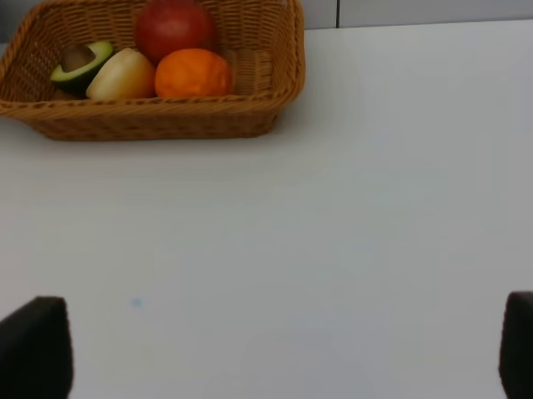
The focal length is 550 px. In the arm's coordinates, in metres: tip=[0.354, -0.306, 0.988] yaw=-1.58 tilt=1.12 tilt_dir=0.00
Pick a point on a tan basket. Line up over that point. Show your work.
Tan basket: at (144, 114)
Going straight down, the gripper lands: below the picture
Error right in the picture ≈ -0.115 m
Error up in the picture ≈ 0.300 m
Picture right, in the arm's axes = (cos(yaw), sin(yaw)) = (cos(-1.58), sin(-1.58)) = (-0.009, -1.000)
Picture up, in the arm's axes = (-sin(yaw), cos(yaw)) = (1.000, -0.009)
Move = error right * picture right + error up * picture up = -0.115 * (-0.009, -1.000) + 0.300 * (1.000, -0.009) = (0.301, 0.112) m
Target = tip + move = (0.354, -0.306) + (0.301, 0.112) = (0.655, -0.194) m
Distance to move = sqrt(0.301^2 + 0.112^2) = 0.321 m
Already lined up (within 0.02 m)? 0.321 >= 0.02, so no
